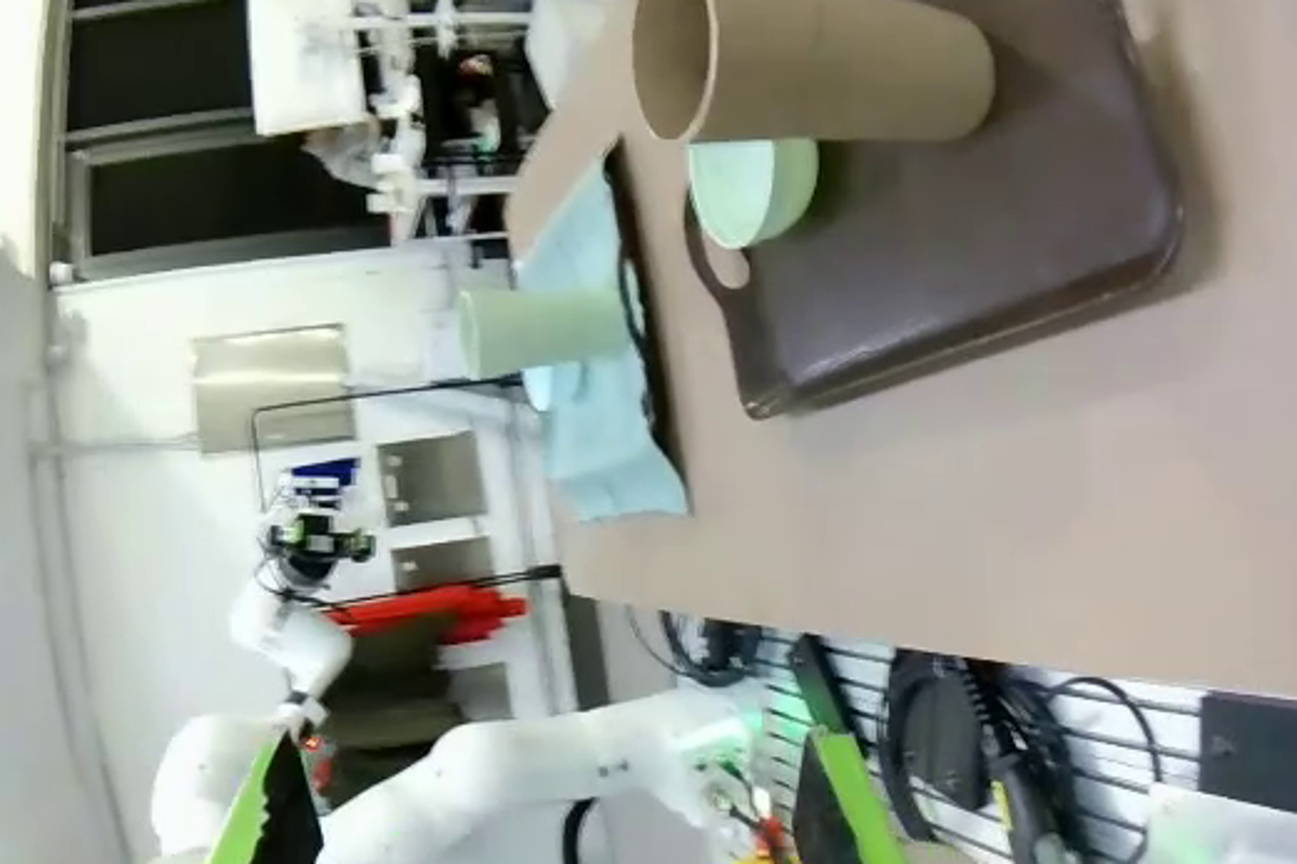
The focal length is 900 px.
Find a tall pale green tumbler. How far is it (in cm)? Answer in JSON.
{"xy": [516, 329], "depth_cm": 83.8}
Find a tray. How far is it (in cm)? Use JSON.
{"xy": [932, 255], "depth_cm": 43.7}
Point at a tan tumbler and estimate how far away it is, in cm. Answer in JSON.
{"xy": [748, 48], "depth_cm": 31.1}
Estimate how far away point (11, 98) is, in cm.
356.0
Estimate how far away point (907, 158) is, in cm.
43.8
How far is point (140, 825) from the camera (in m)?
4.027
